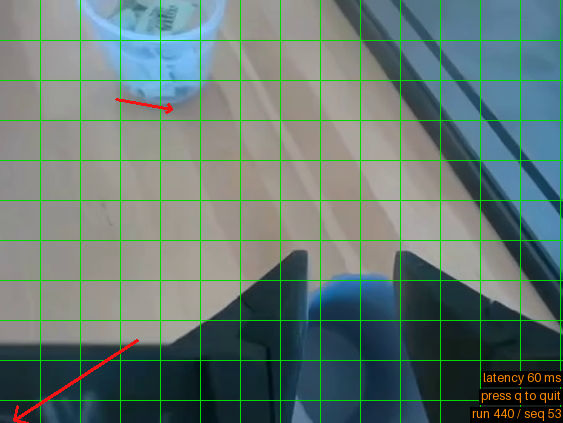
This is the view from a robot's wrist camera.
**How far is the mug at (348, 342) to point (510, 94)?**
202.3 cm.

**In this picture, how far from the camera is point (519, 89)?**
183.7 cm.

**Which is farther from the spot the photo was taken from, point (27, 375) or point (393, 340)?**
Point (393, 340).

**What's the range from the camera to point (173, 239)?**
29.0 cm.

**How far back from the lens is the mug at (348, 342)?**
27.0 cm.

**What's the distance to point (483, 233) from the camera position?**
34.3 cm.

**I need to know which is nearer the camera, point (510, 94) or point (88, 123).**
Point (88, 123).

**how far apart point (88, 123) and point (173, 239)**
12.3 cm.

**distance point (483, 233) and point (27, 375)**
37.5 cm.

